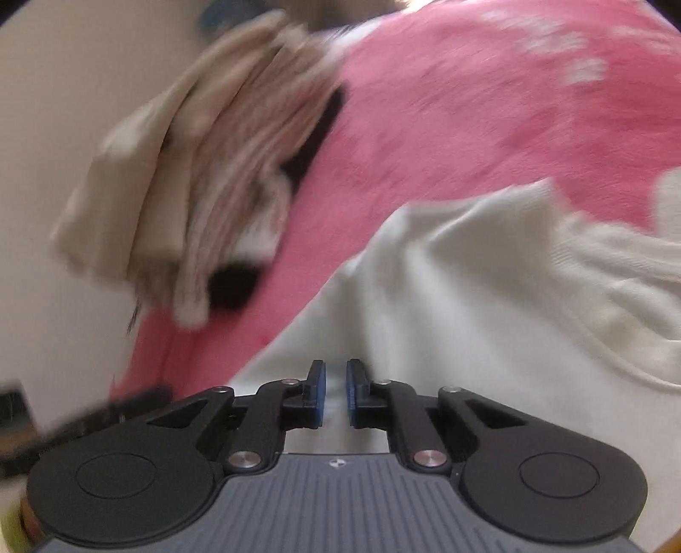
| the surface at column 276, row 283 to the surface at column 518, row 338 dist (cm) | 13 |
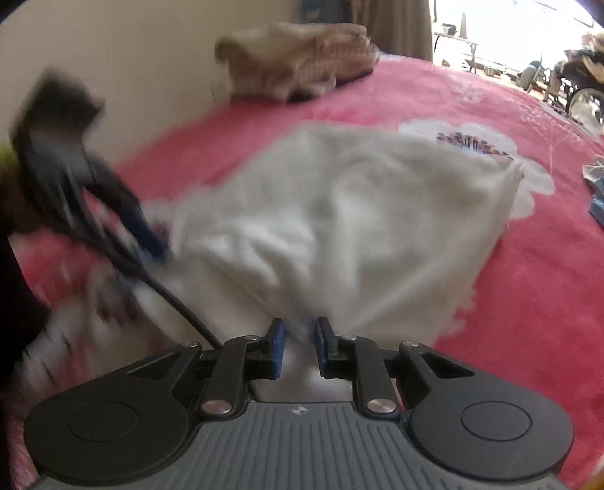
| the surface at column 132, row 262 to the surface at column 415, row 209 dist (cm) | 22 |
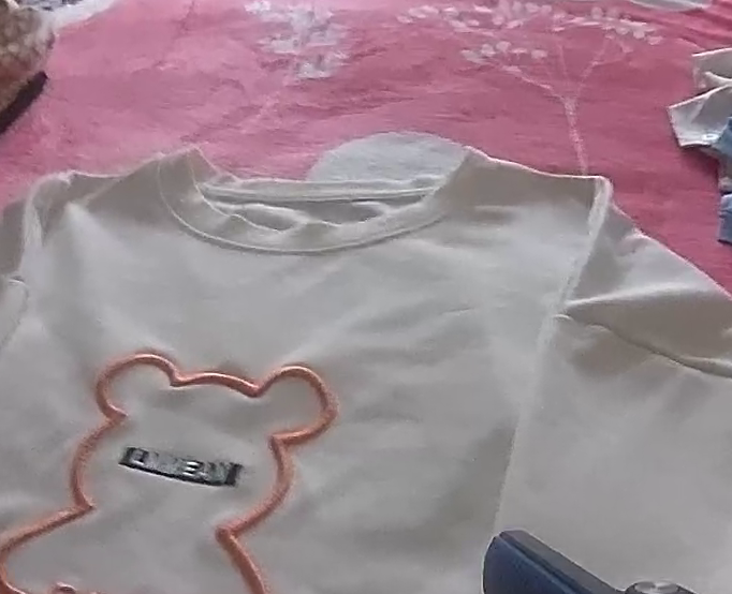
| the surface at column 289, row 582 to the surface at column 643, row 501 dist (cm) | 12 |
